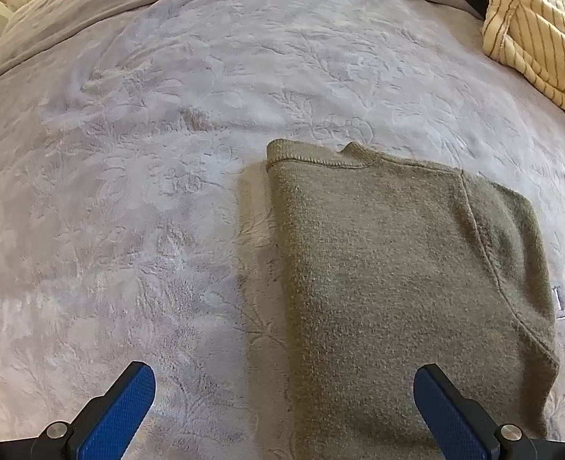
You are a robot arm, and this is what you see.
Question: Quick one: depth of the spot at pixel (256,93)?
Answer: 13.0 in

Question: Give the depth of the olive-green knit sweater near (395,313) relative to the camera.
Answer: 7.9 in

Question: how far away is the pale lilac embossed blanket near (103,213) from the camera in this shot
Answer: 11.1 in

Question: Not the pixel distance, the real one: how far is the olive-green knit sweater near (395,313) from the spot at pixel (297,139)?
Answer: 7.5 in

